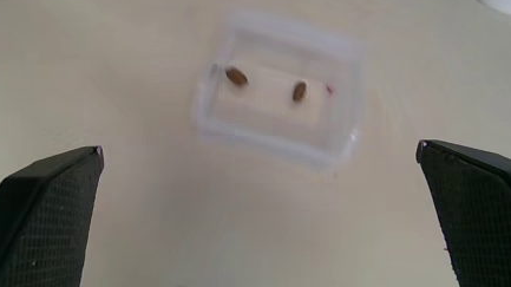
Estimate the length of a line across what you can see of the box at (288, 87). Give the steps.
Real size ≈ 11.7 cm
Edges: (209, 65), (360, 108)
Apparent size = √((360 − 209)² + (108 − 65)²) = 157 px
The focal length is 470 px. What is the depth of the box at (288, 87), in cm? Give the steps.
Distance = focal length × real size / apparent size = 470 × 11.7 / 157 = 35.0 cm
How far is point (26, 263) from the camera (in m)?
0.064
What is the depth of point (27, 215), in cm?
6.6
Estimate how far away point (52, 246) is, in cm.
7.3
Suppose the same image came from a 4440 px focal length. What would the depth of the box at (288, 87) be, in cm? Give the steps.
Distance = focal length × real size / apparent size = 4440 × 11.7 / 157 = 330.9 cm
